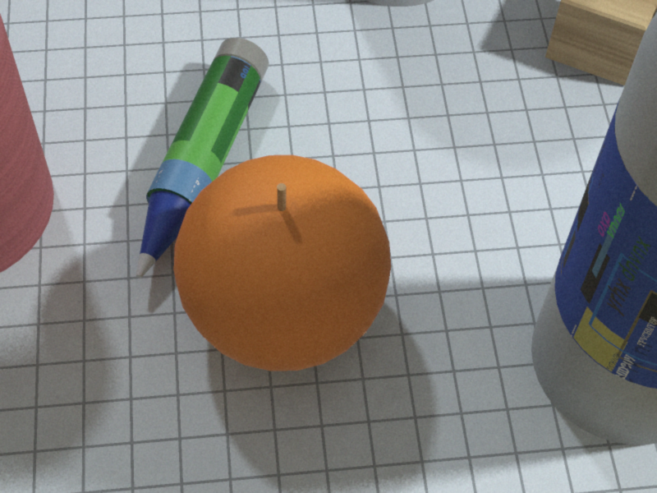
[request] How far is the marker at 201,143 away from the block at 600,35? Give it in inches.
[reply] Approx. 5.8 inches
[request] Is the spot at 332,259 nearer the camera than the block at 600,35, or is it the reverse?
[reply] The spot at 332,259
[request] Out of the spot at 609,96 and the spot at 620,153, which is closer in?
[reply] The spot at 620,153
